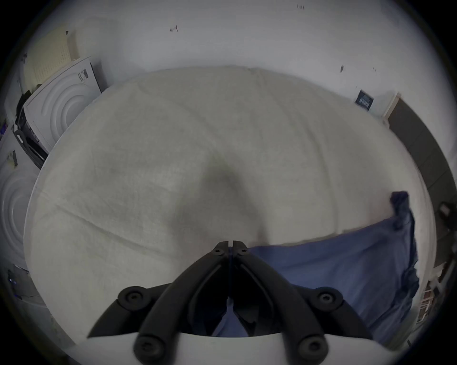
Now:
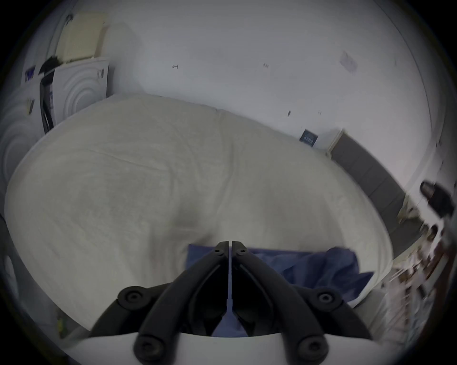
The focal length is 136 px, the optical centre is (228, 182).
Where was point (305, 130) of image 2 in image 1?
[361, 91]
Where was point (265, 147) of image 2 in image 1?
[344, 129]
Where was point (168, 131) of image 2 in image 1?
[181, 130]
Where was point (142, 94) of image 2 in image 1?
[139, 76]
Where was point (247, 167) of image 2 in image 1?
[346, 192]
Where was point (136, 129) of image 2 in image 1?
[122, 145]
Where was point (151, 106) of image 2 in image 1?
[150, 87]
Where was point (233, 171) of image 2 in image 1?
[331, 215]
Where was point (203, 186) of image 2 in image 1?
hidden
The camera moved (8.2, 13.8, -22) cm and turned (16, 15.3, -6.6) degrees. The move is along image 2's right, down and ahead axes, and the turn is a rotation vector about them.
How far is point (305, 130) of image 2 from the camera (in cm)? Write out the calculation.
Same point in image 1: (361, 91)
Lens distortion: too large to triangulate
Estimated depth: about 106.3 cm
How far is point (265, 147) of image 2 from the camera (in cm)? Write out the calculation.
Same point in image 1: (344, 129)
Lens distortion: too large to triangulate
Estimated depth: about 60.0 cm
